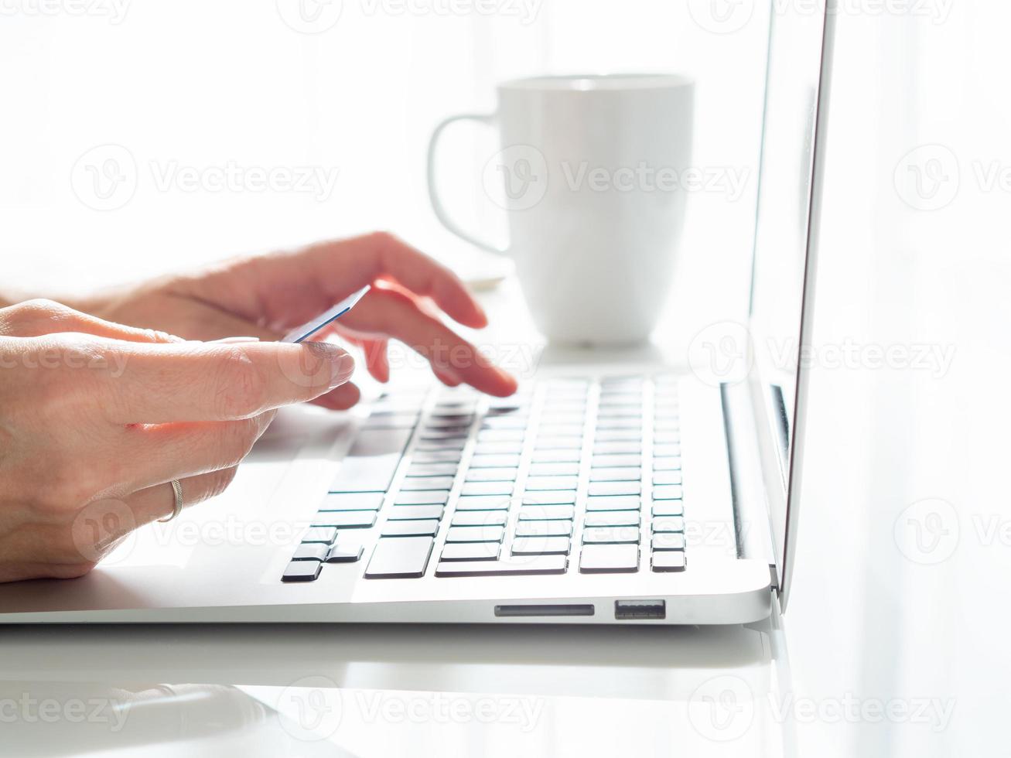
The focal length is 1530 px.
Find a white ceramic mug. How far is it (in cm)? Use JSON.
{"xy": [588, 197], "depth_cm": 62.2}
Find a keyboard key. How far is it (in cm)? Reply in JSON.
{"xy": [506, 566], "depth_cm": 42.5}
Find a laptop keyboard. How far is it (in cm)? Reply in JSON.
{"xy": [510, 484], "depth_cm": 47.7}
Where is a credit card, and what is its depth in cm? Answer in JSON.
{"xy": [325, 317], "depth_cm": 43.8}
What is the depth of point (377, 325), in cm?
60.4
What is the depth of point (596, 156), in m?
0.62
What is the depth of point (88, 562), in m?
0.44
